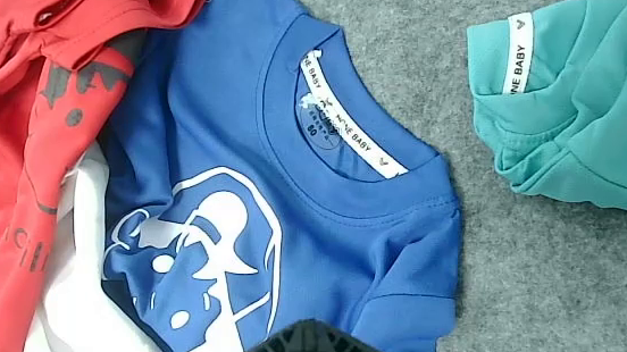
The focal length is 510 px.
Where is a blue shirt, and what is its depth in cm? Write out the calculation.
Location: (251, 220)
Endpoints: (112, 174), (449, 182)
Size in pixels = sqrt((449 - 112)**2 + (182 - 174)**2) = 337 px
Physical size ~ 19.8 cm
Depth = focal length * physical size / size in pixels = 510 * 19.8 / 337 = 30.0 cm
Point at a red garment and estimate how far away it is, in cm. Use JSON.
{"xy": [59, 67], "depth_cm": 27.7}
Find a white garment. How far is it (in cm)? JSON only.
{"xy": [84, 348], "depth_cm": 29.8}
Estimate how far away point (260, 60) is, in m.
0.298
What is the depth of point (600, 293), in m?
0.247
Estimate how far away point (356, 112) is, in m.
0.280
